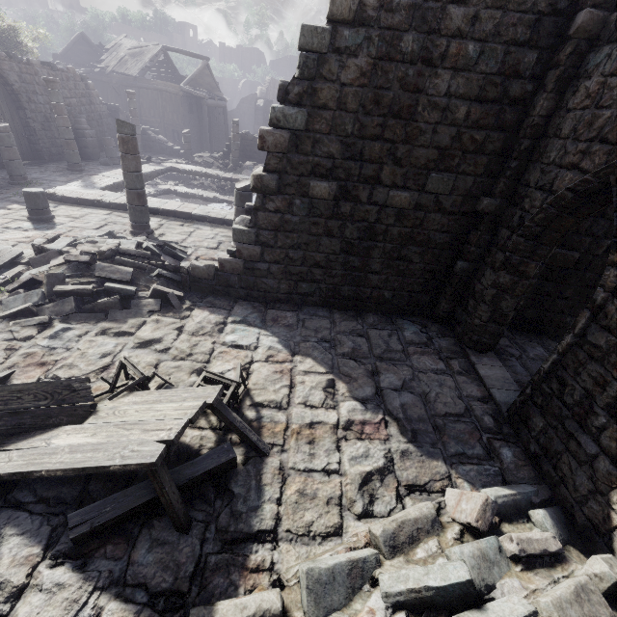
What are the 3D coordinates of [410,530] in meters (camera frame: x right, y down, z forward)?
(1.22, 2.67, 3.71)

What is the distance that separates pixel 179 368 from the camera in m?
5.80

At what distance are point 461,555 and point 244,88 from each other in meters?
69.3

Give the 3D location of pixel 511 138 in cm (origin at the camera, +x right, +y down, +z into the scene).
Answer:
(395, -331, 601)

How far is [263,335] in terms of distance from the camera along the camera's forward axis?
6992 mm

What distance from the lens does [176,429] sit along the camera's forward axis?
365 centimetres

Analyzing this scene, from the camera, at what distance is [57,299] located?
662 cm

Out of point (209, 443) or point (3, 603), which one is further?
point (209, 443)

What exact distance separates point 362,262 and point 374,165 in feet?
7.22

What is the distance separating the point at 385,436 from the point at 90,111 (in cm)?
2623

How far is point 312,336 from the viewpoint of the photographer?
717 cm

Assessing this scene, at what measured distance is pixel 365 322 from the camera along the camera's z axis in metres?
7.88

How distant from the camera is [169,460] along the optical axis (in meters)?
4.34

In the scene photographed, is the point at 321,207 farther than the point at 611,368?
Yes

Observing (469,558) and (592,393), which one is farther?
(592,393)

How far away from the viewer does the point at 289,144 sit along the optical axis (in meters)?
6.27

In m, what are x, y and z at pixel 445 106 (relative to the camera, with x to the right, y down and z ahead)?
(2.58, -3.79, 5.79)

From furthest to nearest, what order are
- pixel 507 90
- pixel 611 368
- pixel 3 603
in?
pixel 507 90, pixel 611 368, pixel 3 603

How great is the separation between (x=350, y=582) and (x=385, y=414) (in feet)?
8.78

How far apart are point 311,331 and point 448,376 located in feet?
10.3

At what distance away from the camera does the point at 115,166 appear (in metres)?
18.8

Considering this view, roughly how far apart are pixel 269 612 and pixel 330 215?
6516mm

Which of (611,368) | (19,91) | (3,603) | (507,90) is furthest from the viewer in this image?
(19,91)
